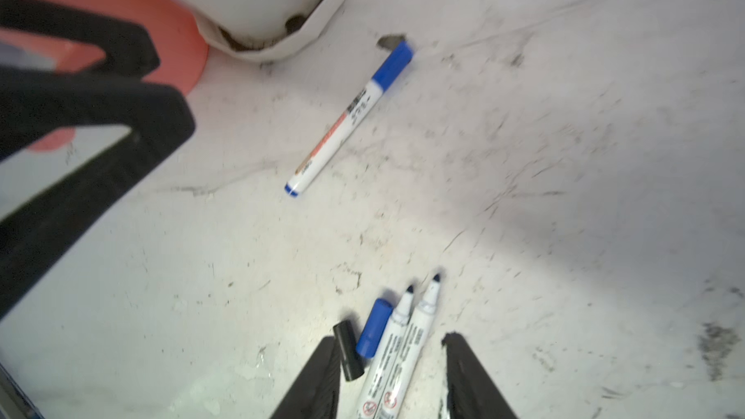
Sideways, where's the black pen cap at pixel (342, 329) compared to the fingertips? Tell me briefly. Looks like 3.3 cm left.
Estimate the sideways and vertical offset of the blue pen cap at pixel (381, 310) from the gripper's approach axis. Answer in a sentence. Move 0.6 cm left and 6.3 cm down.
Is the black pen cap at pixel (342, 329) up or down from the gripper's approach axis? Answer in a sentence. It's down.
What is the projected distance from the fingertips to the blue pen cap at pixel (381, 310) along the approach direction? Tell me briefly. 7.2 cm.
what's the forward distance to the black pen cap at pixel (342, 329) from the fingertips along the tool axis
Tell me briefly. Roughly 7.1 cm ahead of the tips.
